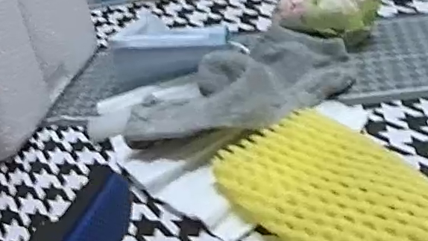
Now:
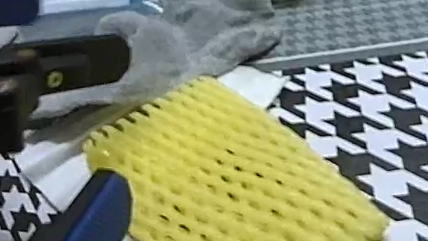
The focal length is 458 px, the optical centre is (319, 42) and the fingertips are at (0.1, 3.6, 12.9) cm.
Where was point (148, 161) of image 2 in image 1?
[274, 172]
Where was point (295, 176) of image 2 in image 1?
[399, 180]
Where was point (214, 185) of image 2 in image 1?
[335, 189]
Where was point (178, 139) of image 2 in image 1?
[296, 156]
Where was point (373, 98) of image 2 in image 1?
out of view
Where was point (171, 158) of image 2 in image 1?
[294, 170]
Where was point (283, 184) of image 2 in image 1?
[391, 186]
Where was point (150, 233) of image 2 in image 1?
[289, 226]
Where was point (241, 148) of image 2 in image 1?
[350, 161]
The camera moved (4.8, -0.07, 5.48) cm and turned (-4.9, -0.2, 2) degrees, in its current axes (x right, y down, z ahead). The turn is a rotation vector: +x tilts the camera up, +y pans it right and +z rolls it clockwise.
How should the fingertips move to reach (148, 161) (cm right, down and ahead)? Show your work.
In image 1: (274, 172)
Lens distortion: too large to triangulate
Depth by eye ≈ 16.6 cm
Right of the camera ≈ -6.7 cm
Down from the camera ≈ 4.7 cm
From the fingertips = (right, down, depth) − fingertips = (-6.7, 4.7, 16.6) − (0.1, 3.6, 12.9) = (-6.8, 1.1, 3.7) cm
Would closing now pinch that exact spot? no
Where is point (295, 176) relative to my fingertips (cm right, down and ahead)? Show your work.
In image 1: (399, 180)
Lens distortion: small
With the camera's turn undone = (399, 180) rotated by (4.9, 0.2, -2) degrees = (403, 136)
Shift in x = 403 − 295 = 108 px
Pixels from centre = 403 − 319 = 84 px
Depth = (focal length × move right − pixels from centre × move ahead) ÷ shift = (458 × 4.8 − 84 × 5.48) ÷ 108 = (2198.4 − 460.32) ÷ 108 = 1738.08 ÷ 108 = 16.1 cm
Right of the camera ≈ -0.9 cm
Down from the camera ≈ 4.9 cm
From the fingertips = (right, down, depth) − fingertips = (-0.9, 4.9, 16.1) − (0.1, 3.6, 12.9) = (-1.0, 1.3, 3.2) cm
Would closing now pinch that exact spot? no
